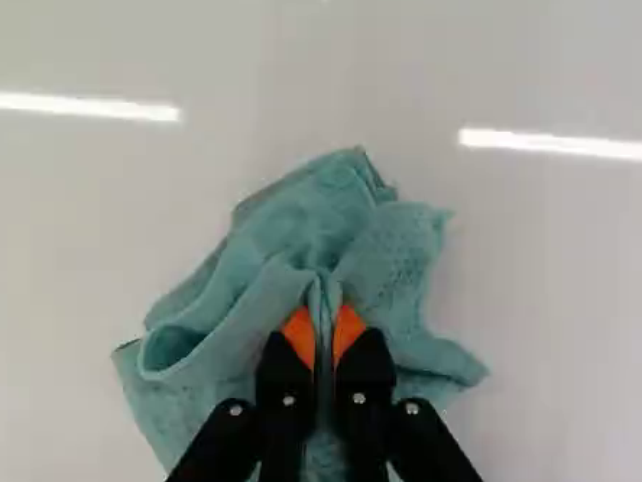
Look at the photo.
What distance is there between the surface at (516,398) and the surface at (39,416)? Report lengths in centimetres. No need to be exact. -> 29 centimetres.
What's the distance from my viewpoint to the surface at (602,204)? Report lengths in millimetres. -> 211 millimetres.
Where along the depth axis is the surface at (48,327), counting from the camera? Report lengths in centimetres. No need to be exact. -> 21 centimetres.
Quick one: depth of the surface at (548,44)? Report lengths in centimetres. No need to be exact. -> 22 centimetres.
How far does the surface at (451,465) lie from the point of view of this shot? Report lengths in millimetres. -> 99 millimetres.
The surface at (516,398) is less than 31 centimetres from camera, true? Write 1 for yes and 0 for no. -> 1
